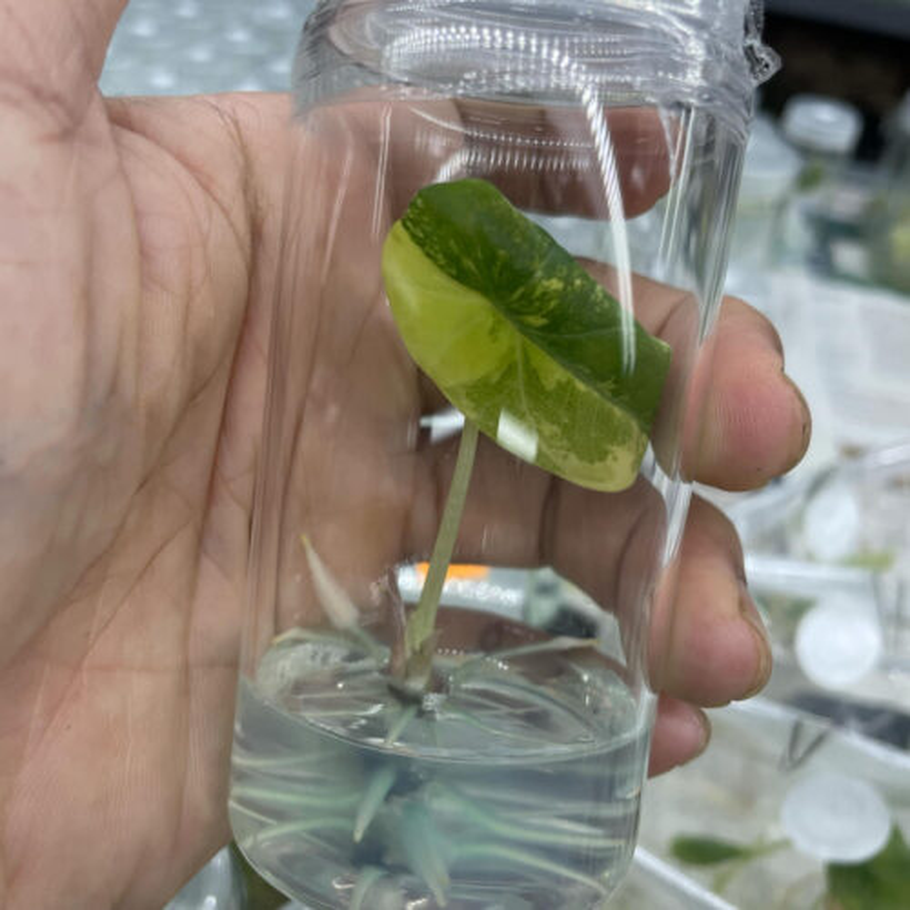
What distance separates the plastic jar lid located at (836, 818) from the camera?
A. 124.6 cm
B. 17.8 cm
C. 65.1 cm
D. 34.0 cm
C
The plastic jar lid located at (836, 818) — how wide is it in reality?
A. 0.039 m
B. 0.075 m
A
